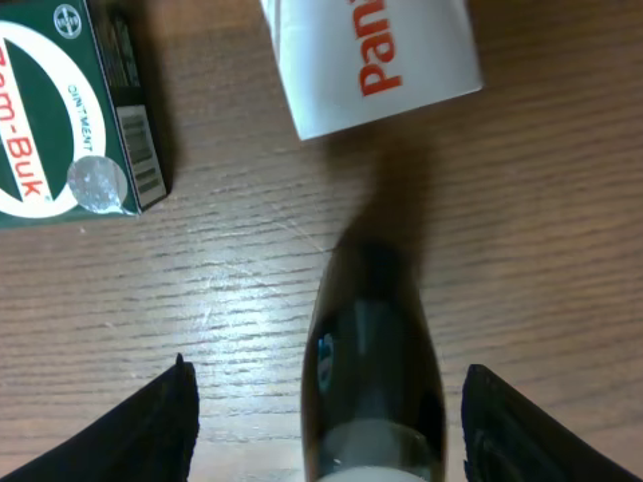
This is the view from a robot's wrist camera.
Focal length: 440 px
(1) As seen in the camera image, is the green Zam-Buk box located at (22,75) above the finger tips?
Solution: yes
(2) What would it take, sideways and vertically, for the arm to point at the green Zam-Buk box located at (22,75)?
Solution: left: 0.087 m / up: 0.063 m
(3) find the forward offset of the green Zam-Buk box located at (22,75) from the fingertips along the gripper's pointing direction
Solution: about 0.056 m
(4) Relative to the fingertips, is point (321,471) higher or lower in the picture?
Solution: lower
